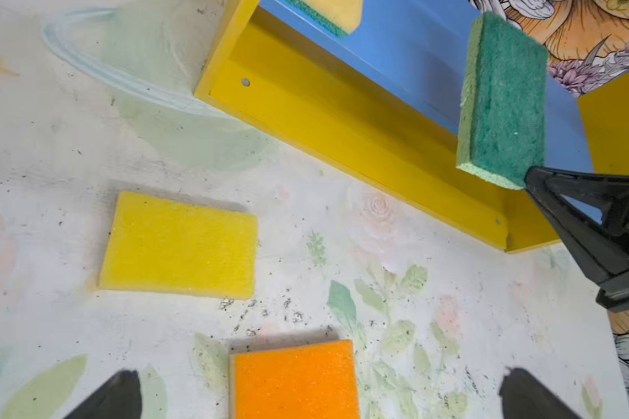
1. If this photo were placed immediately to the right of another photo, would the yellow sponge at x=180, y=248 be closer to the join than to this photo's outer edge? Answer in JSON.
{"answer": "yes"}
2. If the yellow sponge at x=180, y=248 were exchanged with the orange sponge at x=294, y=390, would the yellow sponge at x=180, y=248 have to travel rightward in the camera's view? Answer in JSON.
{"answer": "yes"}
